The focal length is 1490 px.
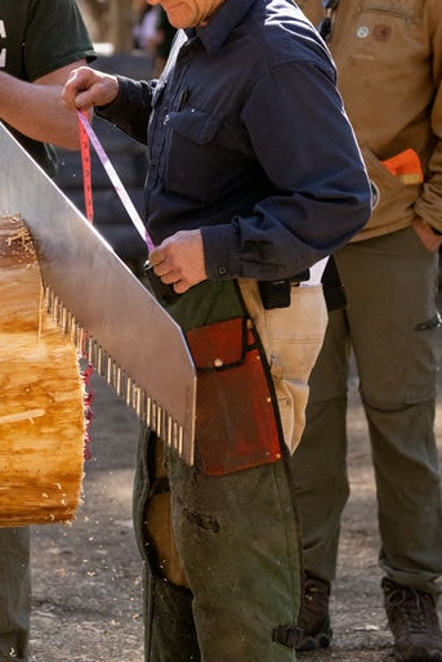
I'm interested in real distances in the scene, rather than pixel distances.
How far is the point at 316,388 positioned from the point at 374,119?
0.85 metres

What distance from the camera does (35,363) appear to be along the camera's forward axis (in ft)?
10.4

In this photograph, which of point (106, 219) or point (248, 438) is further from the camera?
point (106, 219)

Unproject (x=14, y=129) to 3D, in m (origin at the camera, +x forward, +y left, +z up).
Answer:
(4.21, 0.59, 0.57)

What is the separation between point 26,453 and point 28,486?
3.2 inches

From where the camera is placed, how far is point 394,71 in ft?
14.9

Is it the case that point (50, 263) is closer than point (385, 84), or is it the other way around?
point (50, 263)

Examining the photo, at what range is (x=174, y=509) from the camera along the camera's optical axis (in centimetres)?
343

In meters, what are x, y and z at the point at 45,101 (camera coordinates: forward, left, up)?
(4.07, 0.48, 0.63)

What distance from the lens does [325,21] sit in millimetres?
4610

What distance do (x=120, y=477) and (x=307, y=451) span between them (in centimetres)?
211

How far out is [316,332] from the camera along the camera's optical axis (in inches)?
137

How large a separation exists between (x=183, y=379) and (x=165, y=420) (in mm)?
116

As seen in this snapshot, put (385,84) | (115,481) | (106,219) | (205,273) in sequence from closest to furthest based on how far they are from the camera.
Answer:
(205,273)
(385,84)
(115,481)
(106,219)

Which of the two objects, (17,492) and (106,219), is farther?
(106,219)

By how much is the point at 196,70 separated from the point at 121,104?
1.41ft

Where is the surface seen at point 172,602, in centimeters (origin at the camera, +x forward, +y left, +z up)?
(368, 12, -66)

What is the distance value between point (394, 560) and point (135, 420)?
128 inches

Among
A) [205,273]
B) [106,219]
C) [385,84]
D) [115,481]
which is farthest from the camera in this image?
[106,219]

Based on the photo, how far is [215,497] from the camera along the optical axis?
3.34m

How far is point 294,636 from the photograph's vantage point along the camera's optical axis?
338 centimetres

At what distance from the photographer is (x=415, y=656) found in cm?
453

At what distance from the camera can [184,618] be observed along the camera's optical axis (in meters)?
3.68
